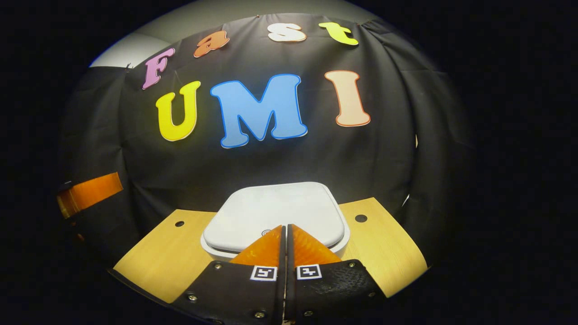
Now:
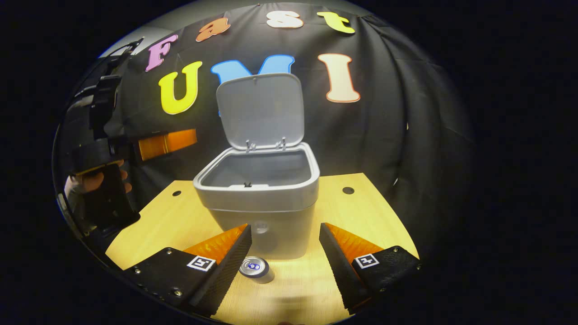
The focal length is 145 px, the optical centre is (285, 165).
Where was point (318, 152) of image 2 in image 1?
[330, 181]
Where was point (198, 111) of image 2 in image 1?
[198, 139]
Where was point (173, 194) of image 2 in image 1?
[176, 224]
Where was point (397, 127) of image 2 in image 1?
[407, 146]
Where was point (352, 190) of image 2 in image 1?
[365, 218]
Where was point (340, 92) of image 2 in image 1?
[350, 115]
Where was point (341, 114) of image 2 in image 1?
[351, 138]
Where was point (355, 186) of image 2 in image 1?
[368, 213]
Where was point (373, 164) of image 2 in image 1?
[384, 186]
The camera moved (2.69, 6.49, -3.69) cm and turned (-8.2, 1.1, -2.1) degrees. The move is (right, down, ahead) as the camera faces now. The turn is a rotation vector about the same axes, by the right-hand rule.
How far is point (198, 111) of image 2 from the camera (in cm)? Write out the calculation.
Match in image 1: (198, 139)
Lens distortion: too large to triangulate
Depth by eye ≈ 52.3 cm
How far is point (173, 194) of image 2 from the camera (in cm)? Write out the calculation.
Match in image 1: (176, 224)
Lens distortion: too large to triangulate
Depth by eye ≈ 56.1 cm
